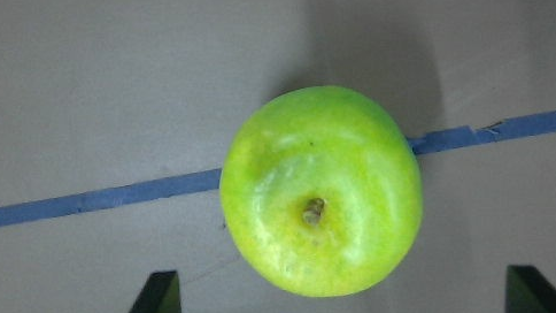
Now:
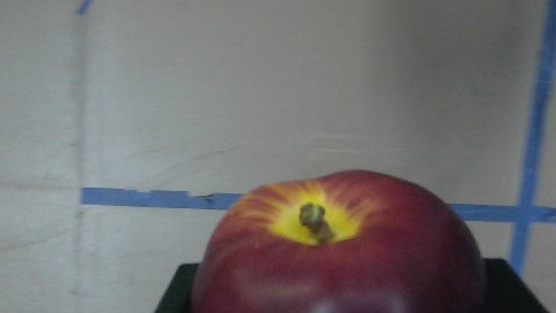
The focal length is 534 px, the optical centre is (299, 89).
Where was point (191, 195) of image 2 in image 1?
[469, 130]
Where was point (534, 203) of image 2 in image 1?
out of view
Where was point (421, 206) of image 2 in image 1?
moved
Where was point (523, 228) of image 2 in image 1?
out of view
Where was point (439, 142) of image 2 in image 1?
out of view
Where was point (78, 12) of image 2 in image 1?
out of view
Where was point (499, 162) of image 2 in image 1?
out of view
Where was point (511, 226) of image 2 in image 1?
out of view
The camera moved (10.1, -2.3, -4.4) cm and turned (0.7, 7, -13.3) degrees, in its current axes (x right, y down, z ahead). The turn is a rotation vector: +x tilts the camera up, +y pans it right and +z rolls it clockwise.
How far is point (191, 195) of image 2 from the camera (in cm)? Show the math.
Same point in image 1: (469, 130)
Lens distortion: small
Without the rotation = (469, 130) rotated by (-0.7, -7, 13.3) degrees = (386, 165)
Parallax in x = 386 − 191 = 195 px
Pixels from centre = 386 − 299 = 87 px
Depth = (focal length × move right − pixels from centre × move ahead) ÷ parallax = (534 × 10.1 − 87 × (-4.4)) ÷ 195 = (5393.4 − (-382.8)) ÷ 195 = 5776.2 ÷ 195 = 29.6 cm
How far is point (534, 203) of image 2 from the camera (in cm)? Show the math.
Same point in image 1: out of view, so can't triangulate
Estimated depth ≈ 30.2 cm
